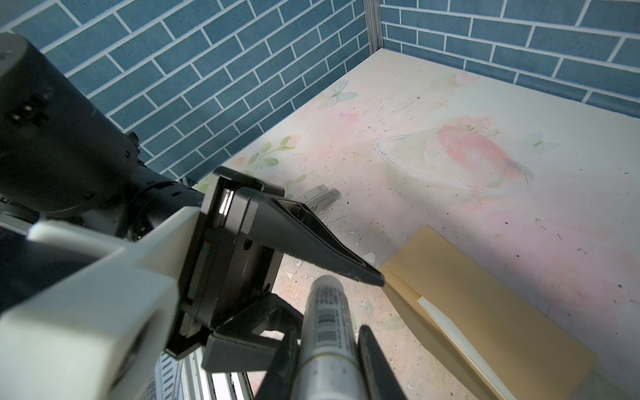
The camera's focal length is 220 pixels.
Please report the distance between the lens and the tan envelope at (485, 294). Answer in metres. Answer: Maybe 0.299 m.
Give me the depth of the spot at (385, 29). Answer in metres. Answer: About 0.705 m.
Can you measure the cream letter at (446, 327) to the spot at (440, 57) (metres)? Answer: roughly 0.636 m
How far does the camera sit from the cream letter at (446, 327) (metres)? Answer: Close to 0.293 m.
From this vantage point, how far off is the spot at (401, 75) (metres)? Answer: It's 0.611 m away.
